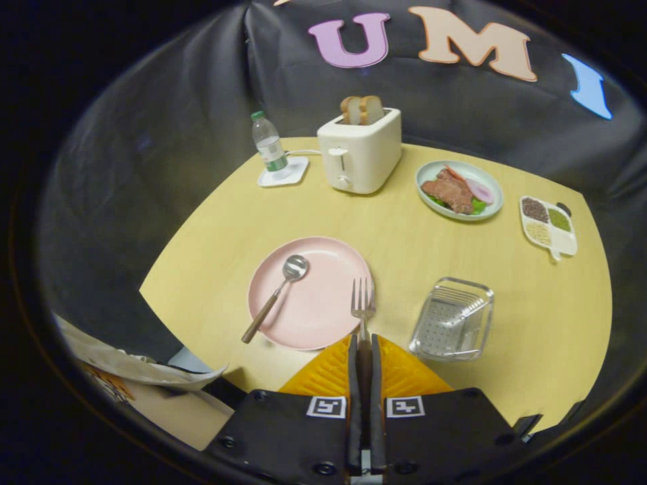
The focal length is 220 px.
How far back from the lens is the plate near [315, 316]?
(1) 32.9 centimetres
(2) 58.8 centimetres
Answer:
1
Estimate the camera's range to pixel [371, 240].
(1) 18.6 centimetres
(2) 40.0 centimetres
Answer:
2
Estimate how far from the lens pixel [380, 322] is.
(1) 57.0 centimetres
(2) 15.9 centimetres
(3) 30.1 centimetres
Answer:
3
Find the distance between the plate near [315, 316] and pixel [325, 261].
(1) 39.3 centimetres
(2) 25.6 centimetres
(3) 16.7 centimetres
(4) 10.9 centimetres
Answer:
4
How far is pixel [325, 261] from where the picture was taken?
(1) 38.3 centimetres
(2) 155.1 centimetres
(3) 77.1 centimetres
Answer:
1
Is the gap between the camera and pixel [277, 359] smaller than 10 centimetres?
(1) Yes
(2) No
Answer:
2
